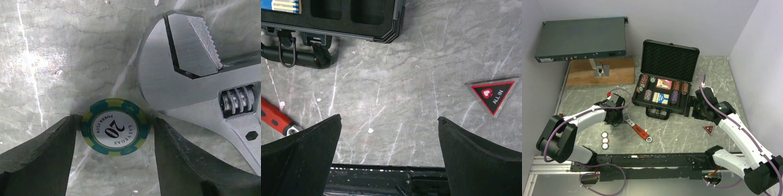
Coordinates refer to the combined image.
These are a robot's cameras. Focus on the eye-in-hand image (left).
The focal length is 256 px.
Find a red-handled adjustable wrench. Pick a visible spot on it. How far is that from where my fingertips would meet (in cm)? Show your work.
Where the fingertips would meet: pixel (114, 123), depth ≈ 14.9 cm
Red-handled adjustable wrench: pixel (206, 80), depth ≈ 12.2 cm
Forward = object depth - fingertip depth = 12.2 - 14.9 = -2.7 cm
Right of the fingertips ≈ 4.5 cm
Down from the fingertips ≈ -2.4 cm
Total distance = √(forward² + right² + down²) = √((-2.7)² + 4.5² + (-2.4)²) = 5.8 cm
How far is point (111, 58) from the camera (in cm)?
13.4
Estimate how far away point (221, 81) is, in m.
0.122
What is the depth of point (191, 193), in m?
0.070
